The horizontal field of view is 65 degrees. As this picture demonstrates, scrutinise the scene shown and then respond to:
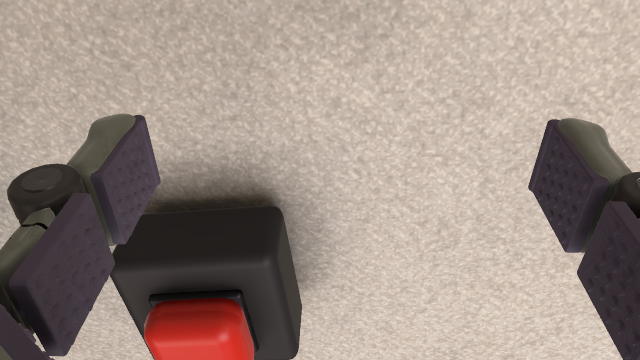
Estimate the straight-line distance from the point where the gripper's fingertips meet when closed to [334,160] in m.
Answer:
0.16

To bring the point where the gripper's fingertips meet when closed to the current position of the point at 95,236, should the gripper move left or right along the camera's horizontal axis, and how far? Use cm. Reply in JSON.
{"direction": "left", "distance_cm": 5.6}

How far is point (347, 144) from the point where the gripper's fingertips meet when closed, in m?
0.16

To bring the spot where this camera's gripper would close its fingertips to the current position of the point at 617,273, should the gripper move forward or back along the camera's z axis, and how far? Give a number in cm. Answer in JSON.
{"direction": "back", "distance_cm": 4.0}

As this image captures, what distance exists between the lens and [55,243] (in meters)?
0.10

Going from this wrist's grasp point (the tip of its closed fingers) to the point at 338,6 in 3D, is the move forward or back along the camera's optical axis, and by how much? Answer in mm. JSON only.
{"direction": "forward", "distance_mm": 108}

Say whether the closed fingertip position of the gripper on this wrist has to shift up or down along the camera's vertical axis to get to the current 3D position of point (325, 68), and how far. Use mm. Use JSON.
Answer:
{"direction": "up", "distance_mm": 51}

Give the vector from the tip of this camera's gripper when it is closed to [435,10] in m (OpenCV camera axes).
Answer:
(0.051, -0.076, 0.108)

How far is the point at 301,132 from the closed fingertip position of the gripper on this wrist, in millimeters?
155

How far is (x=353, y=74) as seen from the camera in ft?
0.88

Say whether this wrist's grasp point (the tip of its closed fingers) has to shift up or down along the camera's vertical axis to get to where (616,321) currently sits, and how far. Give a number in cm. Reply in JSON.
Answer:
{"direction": "down", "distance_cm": 3.6}

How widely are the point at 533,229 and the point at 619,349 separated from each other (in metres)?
0.25

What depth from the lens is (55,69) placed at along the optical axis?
0.897ft

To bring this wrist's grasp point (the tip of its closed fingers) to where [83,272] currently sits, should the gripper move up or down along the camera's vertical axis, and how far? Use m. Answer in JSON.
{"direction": "down", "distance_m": 0.028}

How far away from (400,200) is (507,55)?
0.356 feet

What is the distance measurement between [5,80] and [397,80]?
0.22m

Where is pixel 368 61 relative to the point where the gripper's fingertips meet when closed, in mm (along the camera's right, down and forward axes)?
(19, -54, 125)

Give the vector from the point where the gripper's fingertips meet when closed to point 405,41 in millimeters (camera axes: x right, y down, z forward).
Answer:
(38, -63, 118)

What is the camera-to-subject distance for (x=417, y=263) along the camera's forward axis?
0.35 m

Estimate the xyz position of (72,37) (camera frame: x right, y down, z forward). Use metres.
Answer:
(-0.130, -0.075, 0.262)
